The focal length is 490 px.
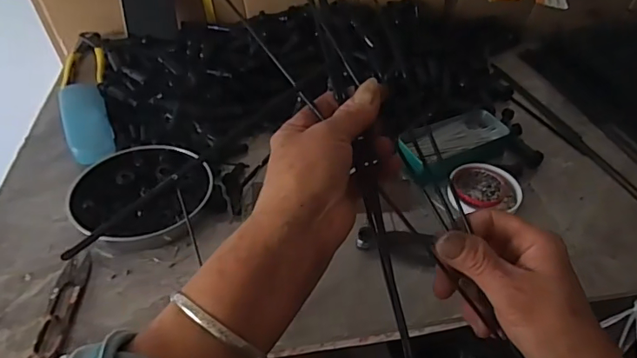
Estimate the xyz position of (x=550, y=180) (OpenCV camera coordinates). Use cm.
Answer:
(31.2, 0.2, 61.3)

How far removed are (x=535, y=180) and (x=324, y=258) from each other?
0.437 metres

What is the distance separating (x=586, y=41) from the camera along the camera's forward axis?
32.26 inches

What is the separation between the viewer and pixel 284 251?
0.268 meters

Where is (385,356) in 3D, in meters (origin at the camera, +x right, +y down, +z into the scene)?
(0.168, 0.428, 1.182)

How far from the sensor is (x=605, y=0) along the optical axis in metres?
0.913

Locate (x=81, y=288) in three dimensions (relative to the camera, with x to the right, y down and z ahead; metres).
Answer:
(-0.218, 0.102, 0.500)

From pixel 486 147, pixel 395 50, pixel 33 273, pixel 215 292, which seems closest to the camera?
pixel 215 292

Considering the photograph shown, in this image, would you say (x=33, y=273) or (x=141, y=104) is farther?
(x=141, y=104)

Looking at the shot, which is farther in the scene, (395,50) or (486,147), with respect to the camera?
(395,50)

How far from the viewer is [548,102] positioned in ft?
2.515

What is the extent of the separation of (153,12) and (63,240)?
0.465 m

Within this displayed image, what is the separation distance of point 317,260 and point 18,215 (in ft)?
1.390

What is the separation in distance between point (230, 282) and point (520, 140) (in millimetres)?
543

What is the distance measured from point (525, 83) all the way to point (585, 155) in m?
0.216

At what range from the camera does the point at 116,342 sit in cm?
24.3

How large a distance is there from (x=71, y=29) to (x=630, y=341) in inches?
42.35

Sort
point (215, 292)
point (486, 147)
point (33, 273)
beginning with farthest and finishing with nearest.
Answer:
point (486, 147)
point (33, 273)
point (215, 292)

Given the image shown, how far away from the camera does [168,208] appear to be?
56.8cm

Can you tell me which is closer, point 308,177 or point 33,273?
point 308,177

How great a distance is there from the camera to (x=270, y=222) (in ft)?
0.886

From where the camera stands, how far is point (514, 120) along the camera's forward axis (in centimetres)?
71.4

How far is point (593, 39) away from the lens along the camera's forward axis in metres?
0.806
